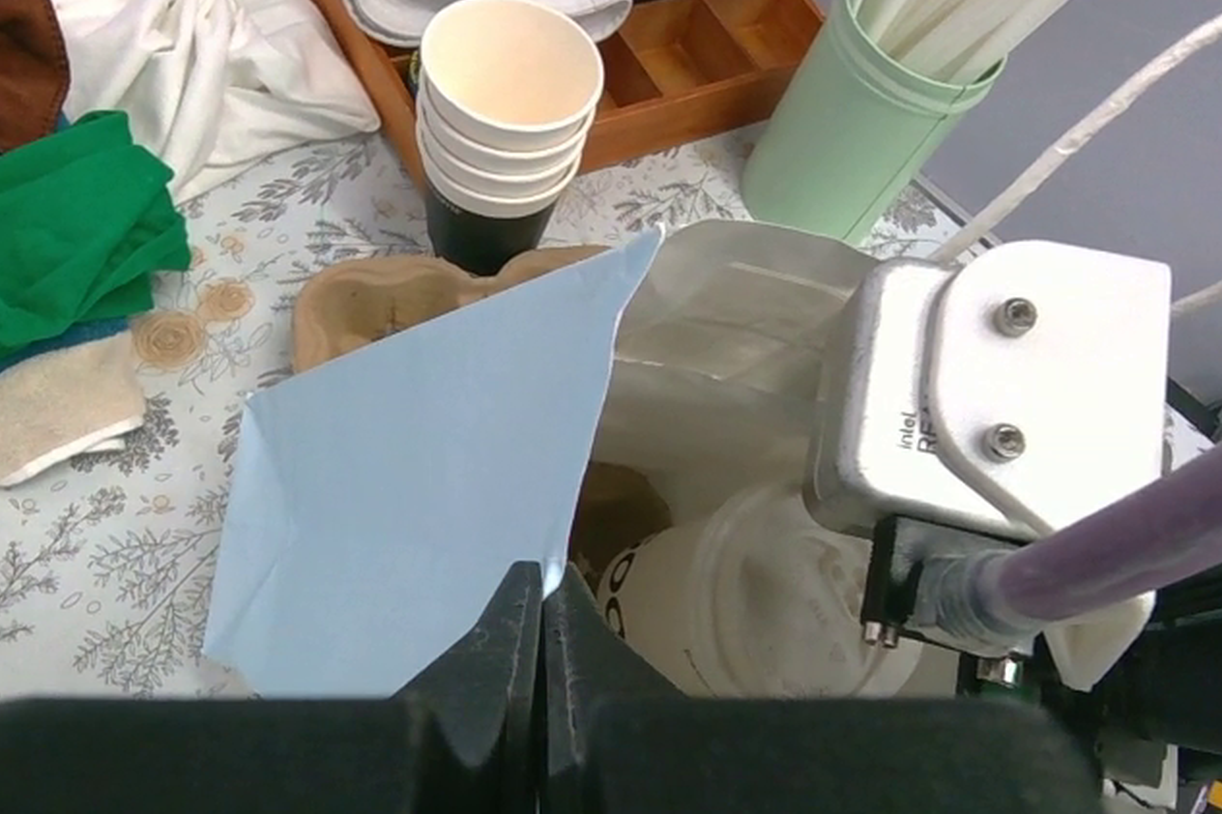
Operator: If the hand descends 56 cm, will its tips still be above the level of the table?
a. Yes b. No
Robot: b.
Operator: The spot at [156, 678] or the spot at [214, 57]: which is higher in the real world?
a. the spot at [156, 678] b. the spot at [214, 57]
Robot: b.
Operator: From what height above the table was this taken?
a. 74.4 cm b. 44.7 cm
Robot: b.
